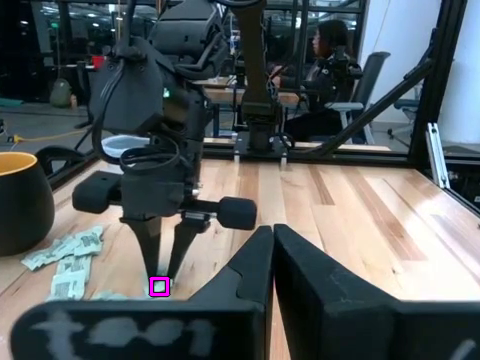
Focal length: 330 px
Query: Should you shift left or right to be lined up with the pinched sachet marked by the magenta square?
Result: Left
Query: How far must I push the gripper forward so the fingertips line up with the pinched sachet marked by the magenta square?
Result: Roughly 7.6 in
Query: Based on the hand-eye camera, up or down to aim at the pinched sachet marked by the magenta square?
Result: Down
